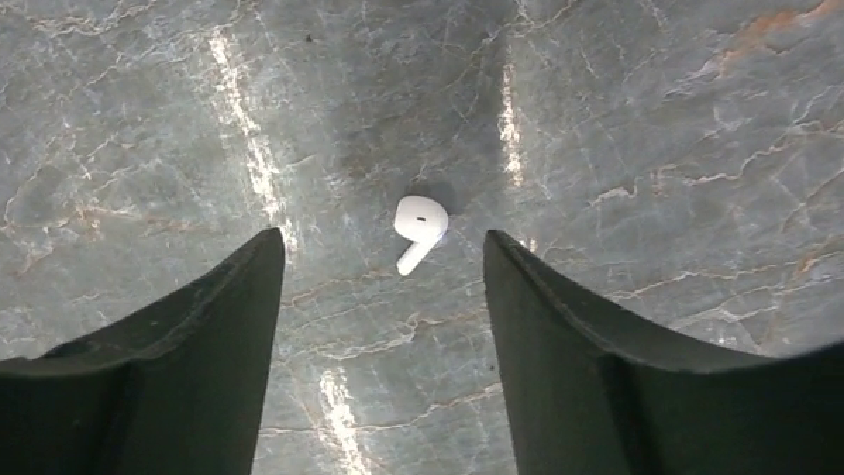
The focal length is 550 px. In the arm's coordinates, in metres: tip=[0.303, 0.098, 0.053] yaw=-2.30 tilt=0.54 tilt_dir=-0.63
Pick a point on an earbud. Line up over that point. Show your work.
Earbud: at (423, 220)
Spot straight below the gripper: (391, 184)
Gap right in the image ≈ 0.012 m
Gap up in the image ≈ -0.008 m
Image right, in the arm's axes = (cos(yaw), sin(yaw)) = (cos(-2.30), sin(-2.30)) = (-0.666, -0.746)
Image up, in the arm's axes = (-sin(yaw), cos(yaw)) = (0.746, -0.666)
Move = gap right × image right + gap up × image up = 0.012 × (-0.666, -0.746) + (-0.008) × (0.746, -0.666) = (-0.014, -0.004) m
Goal = tip + move = (0.303, 0.098) + (-0.014, -0.004) = (0.289, 0.094) m
Length of the move = √((-0.014)² + (-0.004)²) = 0.015 m
Already lined up (within 0.02 m)? 0.015 < 0.02, so yes
